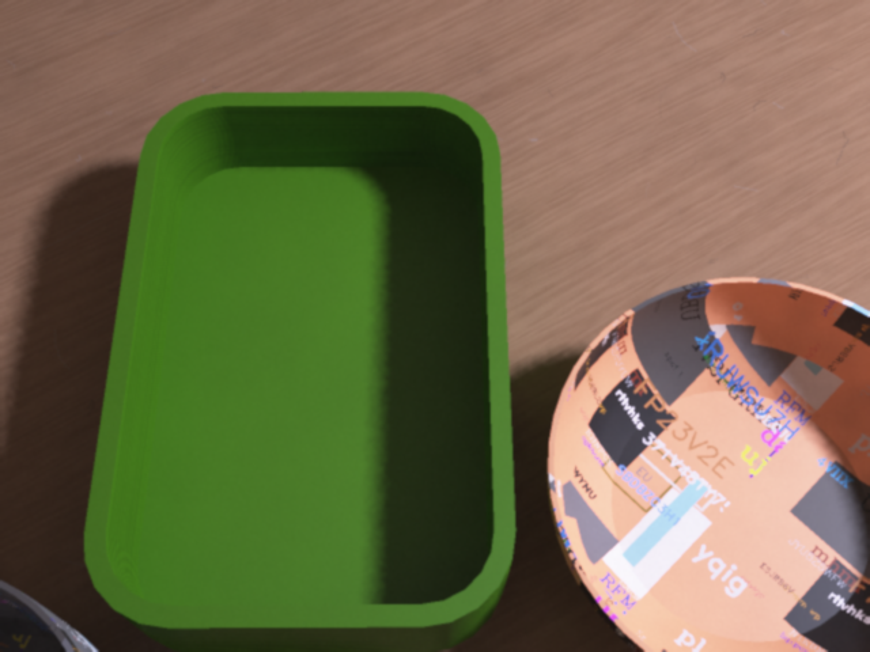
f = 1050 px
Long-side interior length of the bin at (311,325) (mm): 178
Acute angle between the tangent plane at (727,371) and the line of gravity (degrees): 56
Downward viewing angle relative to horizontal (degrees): 63
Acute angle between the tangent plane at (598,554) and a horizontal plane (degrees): 40
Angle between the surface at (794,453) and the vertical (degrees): 90
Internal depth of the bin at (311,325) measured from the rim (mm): 38
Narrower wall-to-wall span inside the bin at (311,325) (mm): 114
